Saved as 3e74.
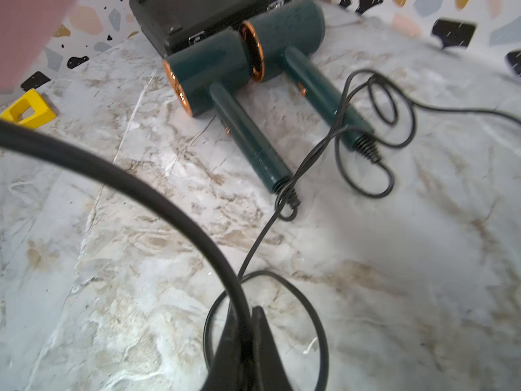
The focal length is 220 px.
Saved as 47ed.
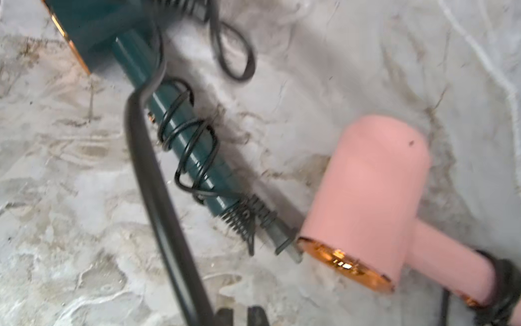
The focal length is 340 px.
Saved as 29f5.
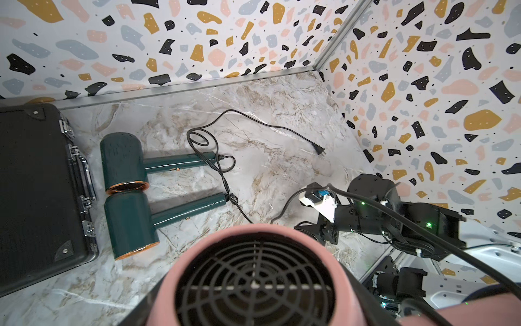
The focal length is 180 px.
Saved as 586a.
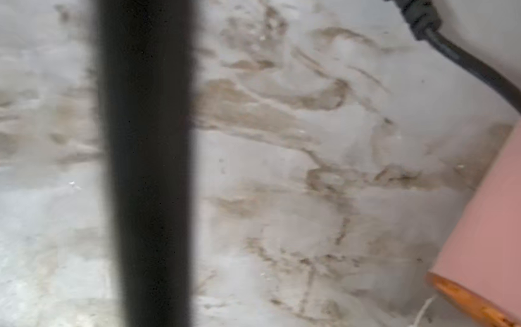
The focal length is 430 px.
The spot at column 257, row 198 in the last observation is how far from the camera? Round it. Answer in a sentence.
Looking through the camera, the spot at column 257, row 198 in the last observation is about 17 centimetres away.
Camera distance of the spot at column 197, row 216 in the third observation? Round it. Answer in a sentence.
The depth of the spot at column 197, row 216 in the third observation is 45 centimetres.
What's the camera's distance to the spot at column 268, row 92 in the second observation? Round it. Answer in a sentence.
As far as I can tell, the spot at column 268, row 92 in the second observation is 33 centimetres from the camera.
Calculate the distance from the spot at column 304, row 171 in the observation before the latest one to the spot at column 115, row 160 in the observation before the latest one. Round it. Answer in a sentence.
Measured in 3D, the distance from the spot at column 304, row 171 in the observation before the latest one to the spot at column 115, row 160 in the observation before the latest one is 50 centimetres.
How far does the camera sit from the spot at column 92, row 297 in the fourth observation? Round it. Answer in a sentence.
The spot at column 92, row 297 in the fourth observation lies at roughly 17 centimetres from the camera.
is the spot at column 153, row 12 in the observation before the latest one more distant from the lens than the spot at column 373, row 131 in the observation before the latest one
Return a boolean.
false
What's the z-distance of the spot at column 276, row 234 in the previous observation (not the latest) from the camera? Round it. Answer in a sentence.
The depth at the spot at column 276, row 234 in the previous observation (not the latest) is 9 centimetres.
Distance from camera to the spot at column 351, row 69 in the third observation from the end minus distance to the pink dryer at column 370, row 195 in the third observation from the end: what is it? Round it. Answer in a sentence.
Along the optical axis, the spot at column 351, row 69 in the third observation from the end is offset behind the pink dryer at column 370, row 195 in the third observation from the end by 10 centimetres.
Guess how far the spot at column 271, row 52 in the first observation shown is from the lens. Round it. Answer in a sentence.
The depth at the spot at column 271, row 52 in the first observation shown is 30 centimetres.
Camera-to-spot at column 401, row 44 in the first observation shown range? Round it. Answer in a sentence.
From where the picture was taken, the spot at column 401, row 44 in the first observation shown is about 36 centimetres away.
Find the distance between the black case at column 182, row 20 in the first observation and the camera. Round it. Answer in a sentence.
The distance from the camera to the black case at column 182, row 20 in the first observation is 34 centimetres.
